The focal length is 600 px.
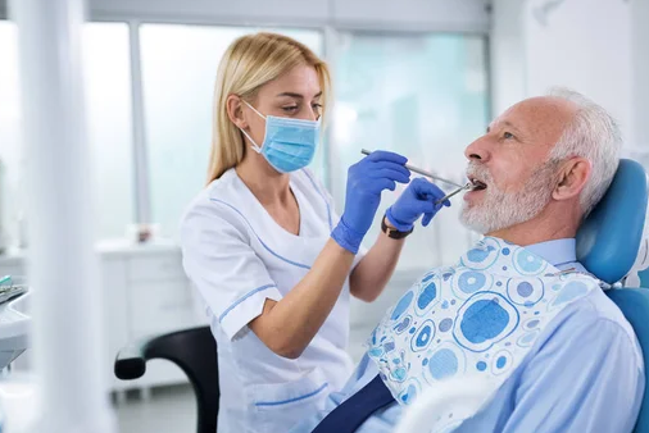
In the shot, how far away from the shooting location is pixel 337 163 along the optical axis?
3938 millimetres

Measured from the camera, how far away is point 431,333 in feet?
3.75

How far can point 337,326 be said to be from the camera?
1382 mm

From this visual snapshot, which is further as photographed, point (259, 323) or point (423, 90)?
point (423, 90)

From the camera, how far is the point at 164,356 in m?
1.36

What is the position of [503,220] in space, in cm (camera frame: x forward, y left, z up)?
(118, -36, -1)

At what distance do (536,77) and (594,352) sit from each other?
3277 mm

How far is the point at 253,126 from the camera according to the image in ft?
4.44

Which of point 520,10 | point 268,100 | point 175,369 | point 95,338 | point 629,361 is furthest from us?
point 520,10

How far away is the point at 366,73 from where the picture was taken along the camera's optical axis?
4.01 m

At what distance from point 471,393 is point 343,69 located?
3.59 metres

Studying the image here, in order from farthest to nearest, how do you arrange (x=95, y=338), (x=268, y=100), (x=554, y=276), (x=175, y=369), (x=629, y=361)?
(x=175, y=369)
(x=268, y=100)
(x=554, y=276)
(x=629, y=361)
(x=95, y=338)

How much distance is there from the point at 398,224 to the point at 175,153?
8.57 ft

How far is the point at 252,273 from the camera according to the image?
3.90ft

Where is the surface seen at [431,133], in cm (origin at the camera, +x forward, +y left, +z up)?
(412, -74, 57)

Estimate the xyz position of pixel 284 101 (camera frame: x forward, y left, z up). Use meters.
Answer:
(1.34, 0.09, 0.26)

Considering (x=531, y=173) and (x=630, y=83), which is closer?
(x=531, y=173)

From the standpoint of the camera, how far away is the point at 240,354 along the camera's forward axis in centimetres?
128

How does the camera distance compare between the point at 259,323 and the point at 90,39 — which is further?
the point at 259,323

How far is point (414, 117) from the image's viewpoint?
410 centimetres

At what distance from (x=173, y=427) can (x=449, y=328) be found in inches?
79.4

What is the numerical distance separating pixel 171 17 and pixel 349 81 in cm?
118

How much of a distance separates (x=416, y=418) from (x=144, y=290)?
2.74 metres
